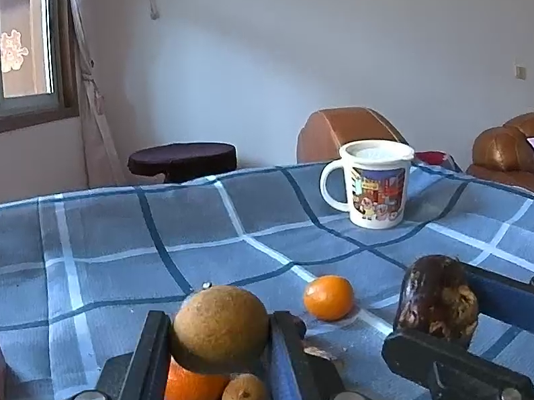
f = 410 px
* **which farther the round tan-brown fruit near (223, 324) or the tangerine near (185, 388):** the tangerine
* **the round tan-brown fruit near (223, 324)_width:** 3 cm
